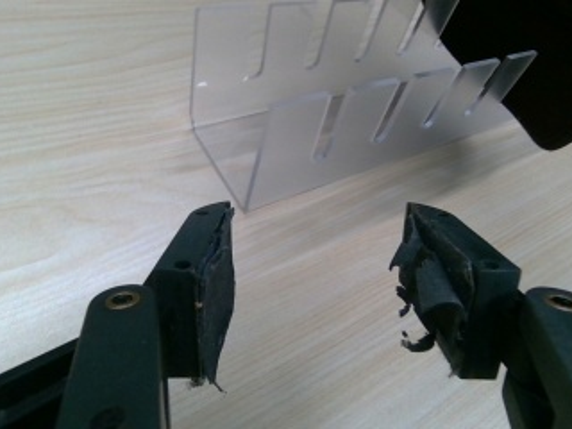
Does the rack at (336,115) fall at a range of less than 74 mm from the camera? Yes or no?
no
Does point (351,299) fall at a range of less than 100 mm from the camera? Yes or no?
no
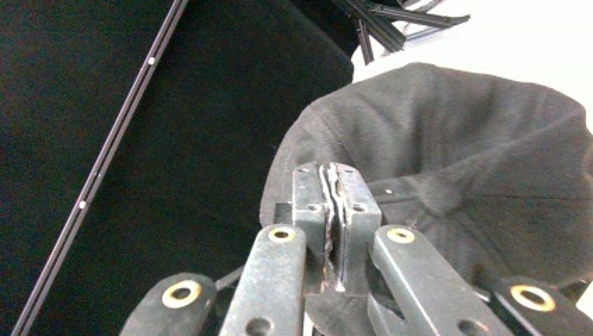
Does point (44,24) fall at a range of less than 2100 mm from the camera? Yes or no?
yes
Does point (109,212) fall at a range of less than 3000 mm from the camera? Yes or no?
yes
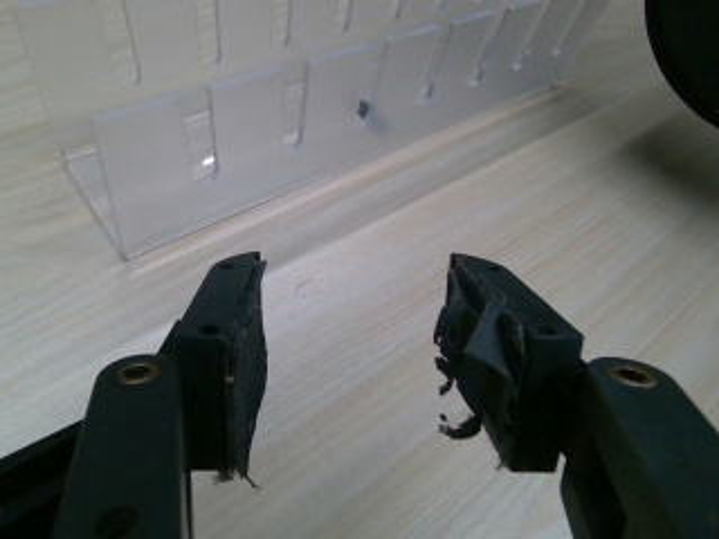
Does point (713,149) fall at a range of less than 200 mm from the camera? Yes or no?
no
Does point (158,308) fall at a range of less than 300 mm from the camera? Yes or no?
yes
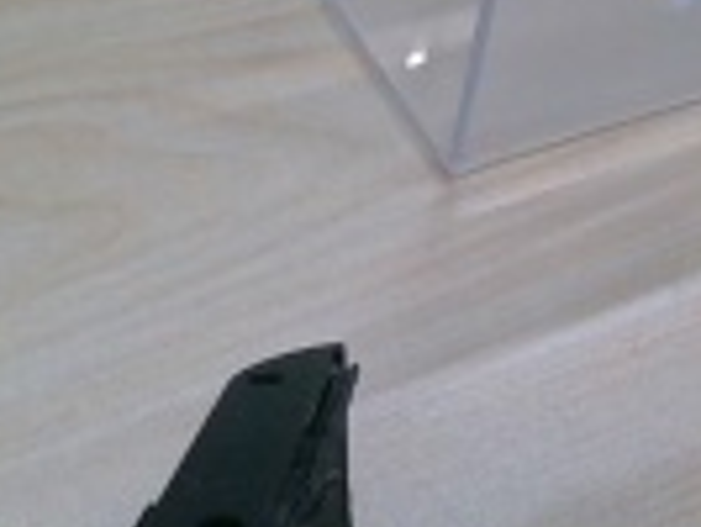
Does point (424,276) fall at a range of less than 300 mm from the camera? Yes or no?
yes
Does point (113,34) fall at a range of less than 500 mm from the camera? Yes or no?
yes
